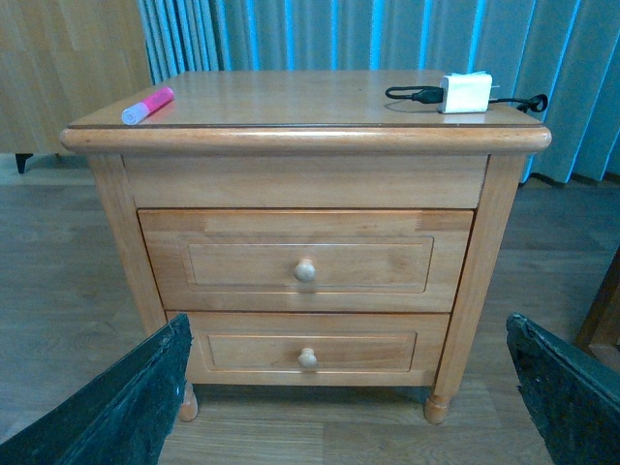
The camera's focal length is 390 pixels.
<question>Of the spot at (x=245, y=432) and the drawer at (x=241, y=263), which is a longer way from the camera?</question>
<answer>The spot at (x=245, y=432).</answer>
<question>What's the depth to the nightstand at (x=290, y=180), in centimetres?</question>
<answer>41 centimetres.</answer>
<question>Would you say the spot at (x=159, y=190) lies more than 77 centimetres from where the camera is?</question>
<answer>No.</answer>
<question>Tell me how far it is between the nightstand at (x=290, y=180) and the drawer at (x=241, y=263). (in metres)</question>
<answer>0.12 metres.</answer>
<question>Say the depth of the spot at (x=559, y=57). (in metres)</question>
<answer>1.32 metres.</answer>
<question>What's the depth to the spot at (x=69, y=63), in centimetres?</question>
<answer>134 centimetres.</answer>
